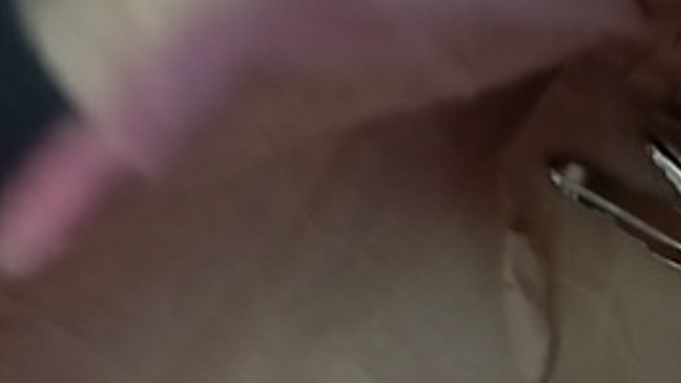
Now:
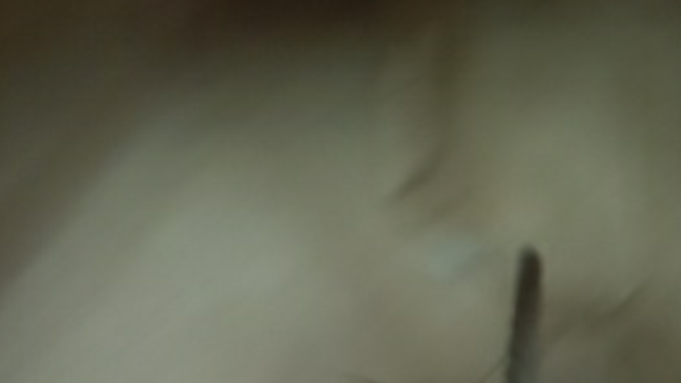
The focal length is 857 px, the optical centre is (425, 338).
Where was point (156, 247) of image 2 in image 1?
out of view
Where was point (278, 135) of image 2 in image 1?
[411, 298]
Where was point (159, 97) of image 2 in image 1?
[275, 267]
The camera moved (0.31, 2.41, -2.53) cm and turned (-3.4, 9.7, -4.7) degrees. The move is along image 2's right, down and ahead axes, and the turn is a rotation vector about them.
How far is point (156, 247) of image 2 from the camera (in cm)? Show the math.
Match in image 1: out of view, so can't triangulate
Depth ~ 17.1 cm
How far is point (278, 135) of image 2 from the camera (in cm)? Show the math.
Match in image 1: (411, 298)
Lens distortion: small
With the camera's turn undone = (411, 298) rotated by (3.4, -9.7, 4.7) degrees = (269, 239)
Shift in y = 239 - 135 = 104 px
Pixels from centre = 239 - 338 = -99 px
Depth = (focal length * move down - pixels from centre * move ahead) / shift = (857 * 2.41 - (-99) * (-2.53)) / 104 = (2065.37 - 250.47) / 104 = 1814.9 / 104 = 17.5 cm
